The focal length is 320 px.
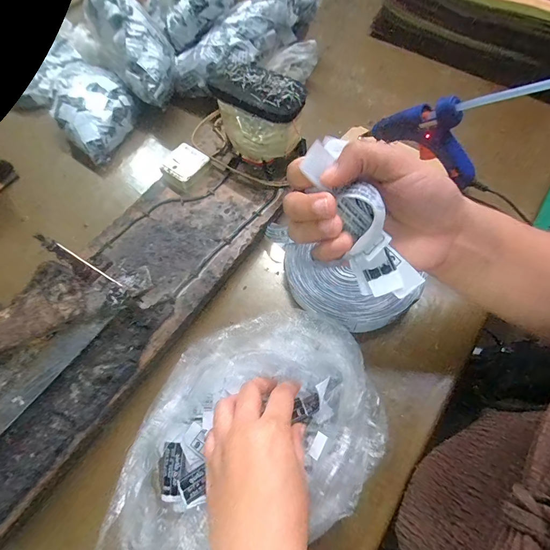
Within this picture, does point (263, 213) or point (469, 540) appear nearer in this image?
point (469, 540)

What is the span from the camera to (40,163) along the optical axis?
1.537 feet

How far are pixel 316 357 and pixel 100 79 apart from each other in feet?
1.57

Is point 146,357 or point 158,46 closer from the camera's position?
point 146,357

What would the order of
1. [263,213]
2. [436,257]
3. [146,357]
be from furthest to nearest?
[263,213] > [146,357] > [436,257]

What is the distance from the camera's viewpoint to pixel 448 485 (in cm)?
25.1

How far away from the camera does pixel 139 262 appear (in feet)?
1.15

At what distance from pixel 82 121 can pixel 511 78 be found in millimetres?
627

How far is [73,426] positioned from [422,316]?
34.3 centimetres

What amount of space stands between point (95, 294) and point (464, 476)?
337mm

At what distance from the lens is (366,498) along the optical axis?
0.921ft

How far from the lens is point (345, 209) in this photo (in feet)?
0.65

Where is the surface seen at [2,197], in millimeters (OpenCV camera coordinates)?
(-377, -106, 446)

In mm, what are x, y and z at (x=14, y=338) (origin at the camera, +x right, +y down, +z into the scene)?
(-216, 52, 268)

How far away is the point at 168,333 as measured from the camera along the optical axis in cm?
31.3

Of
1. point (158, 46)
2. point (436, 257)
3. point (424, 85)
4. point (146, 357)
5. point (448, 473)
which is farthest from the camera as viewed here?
point (424, 85)

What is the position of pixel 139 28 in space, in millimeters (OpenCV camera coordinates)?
(-174, -315, 414)

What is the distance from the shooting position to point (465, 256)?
0.693ft

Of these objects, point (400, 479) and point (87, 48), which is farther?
point (87, 48)

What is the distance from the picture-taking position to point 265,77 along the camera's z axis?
0.32 meters

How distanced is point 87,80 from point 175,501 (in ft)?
1.72

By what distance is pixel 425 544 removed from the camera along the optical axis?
9.39 inches

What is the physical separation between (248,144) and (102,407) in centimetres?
29.4
